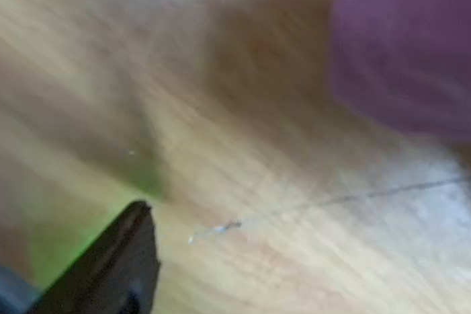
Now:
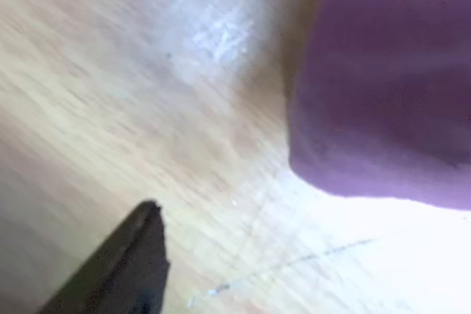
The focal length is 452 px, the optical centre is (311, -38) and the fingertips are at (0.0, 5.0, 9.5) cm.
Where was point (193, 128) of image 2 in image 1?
[194, 26]
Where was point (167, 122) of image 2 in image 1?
[157, 15]
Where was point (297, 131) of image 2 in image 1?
[344, 36]
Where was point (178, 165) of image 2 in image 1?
[173, 74]
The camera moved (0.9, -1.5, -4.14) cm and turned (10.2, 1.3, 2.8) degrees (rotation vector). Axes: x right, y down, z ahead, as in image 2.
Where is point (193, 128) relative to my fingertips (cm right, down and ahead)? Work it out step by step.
In image 1: (194, 26)
Lens distortion: small
Corrected for the turn = (194, 26) rotated by (-10.2, -1.3, -2.8) degrees = (183, 118)
Shift in x = 183 - 193 = -10 px
Pixels from centre = 183 - 311 = -128 px
Depth = (focal length * move right - pixels from centre * move ahead) / shift = (452 * 0.9 - (-128) * (-4.14)) / (-10) = (406.8 - 529.92) / (-10) = -123.12 / (-10) = 12.3 cm
Right of the camera: about -3.2 cm
Down from the camera: about 4.2 cm
Offset = (right, down, depth) - fingertips = (-3.2, 4.2, 12.3) - (0.0, 5.0, 9.5) = (-3.2, -0.8, 2.8) cm
Would closing now pinch that exact spot? no
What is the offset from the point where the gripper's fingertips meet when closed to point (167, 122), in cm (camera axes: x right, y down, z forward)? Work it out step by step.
In image 1: (157, 15)
Lens distortion: small
Corrected for the turn = (157, 15) rotated by (-10.2, -1.3, -2.8) degrees = (144, 108)
Shift in x = 144 - 167 = -23 px
Pixels from centre = 144 - 311 = -167 px
Depth = (focal length * move right - pixels from centre * move ahead) / shift = (452 * 0.9 - (-167) * (-4.14)) / (-23) = (406.8 - 691.38) / (-23) = -284.58 / (-23) = 12.4 cm
Right of the camera: about -3.9 cm
Down from the camera: about 4.1 cm
Offset = (right, down, depth) - fingertips = (-3.9, 4.1, 12.4) - (0.0, 5.0, 9.5) = (-3.9, -0.9, 2.9) cm
Would closing now pinch that exact spot? no
